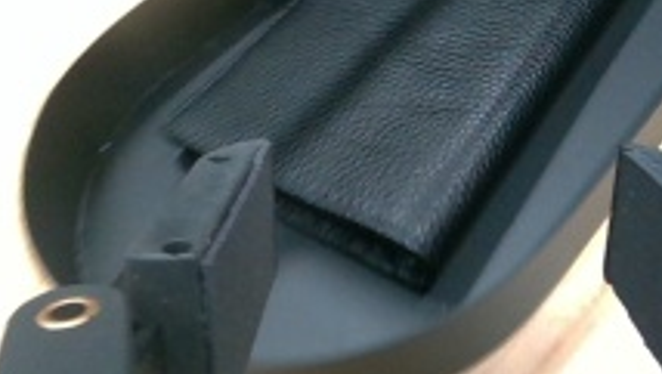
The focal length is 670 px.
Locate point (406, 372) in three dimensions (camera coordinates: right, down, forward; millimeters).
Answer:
(16, 39, 144)

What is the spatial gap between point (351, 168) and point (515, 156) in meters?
0.048

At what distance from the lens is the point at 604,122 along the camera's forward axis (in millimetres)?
192

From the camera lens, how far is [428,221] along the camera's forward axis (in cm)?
16.1

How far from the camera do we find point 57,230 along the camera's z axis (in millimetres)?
190

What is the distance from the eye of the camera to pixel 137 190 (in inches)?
8.32

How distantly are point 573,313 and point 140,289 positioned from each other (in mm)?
118

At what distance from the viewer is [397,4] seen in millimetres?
214

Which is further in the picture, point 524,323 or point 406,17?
point 406,17

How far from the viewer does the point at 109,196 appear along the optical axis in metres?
0.211

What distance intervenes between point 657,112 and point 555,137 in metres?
0.037

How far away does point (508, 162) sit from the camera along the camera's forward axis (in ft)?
0.596

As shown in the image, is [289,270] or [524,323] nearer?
[524,323]

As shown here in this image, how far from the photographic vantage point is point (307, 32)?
214mm

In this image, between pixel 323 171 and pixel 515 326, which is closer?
pixel 515 326

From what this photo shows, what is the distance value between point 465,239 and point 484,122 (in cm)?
3.2

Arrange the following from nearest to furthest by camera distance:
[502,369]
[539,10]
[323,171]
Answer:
[502,369], [323,171], [539,10]

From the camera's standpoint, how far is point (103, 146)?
21.9 cm

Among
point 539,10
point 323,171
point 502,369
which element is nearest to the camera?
point 502,369

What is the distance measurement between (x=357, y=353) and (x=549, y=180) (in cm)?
8.3

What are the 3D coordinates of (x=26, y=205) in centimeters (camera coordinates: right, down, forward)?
(-7.6, 0.4, 17.5)

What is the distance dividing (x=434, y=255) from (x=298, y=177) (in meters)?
0.041

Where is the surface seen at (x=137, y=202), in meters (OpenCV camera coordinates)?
(-0.058, 0.004, 0.208)
